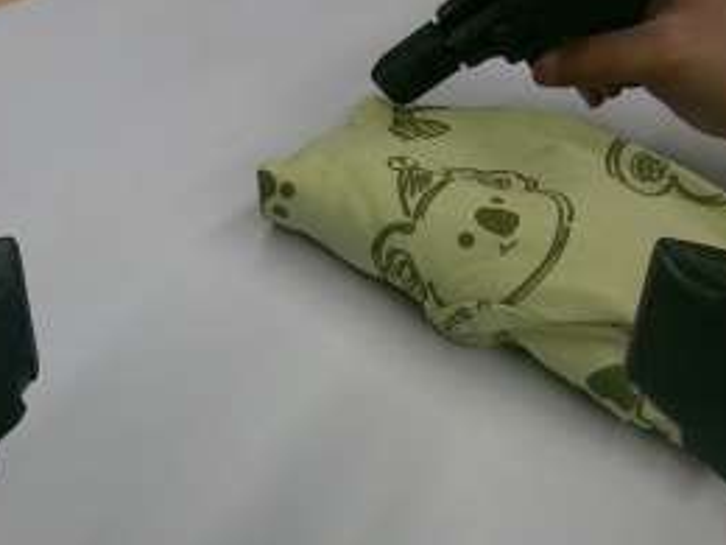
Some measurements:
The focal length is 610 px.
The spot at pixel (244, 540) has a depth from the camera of 19.0 centimeters.
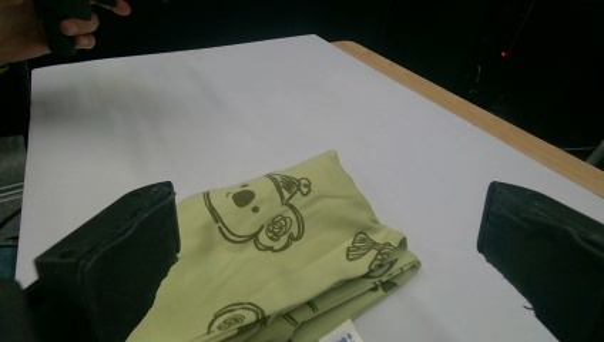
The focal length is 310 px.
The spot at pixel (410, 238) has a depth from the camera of 26.1 centimeters.
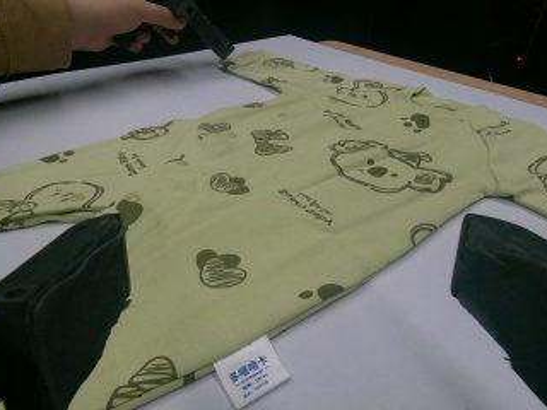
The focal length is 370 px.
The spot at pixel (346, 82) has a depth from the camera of 44.6 centimeters.
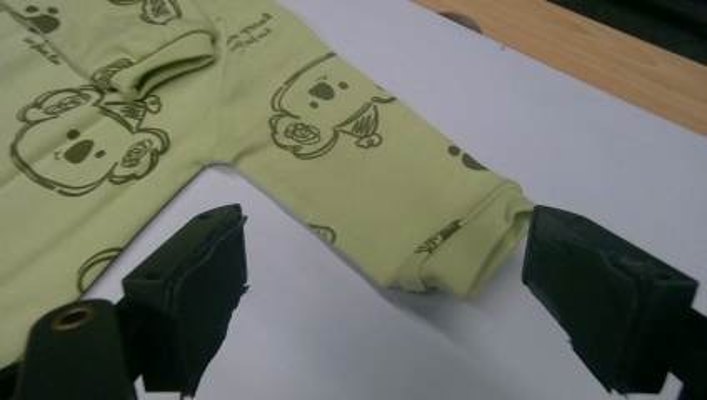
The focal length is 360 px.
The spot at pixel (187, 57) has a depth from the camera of 22.7 centimeters.
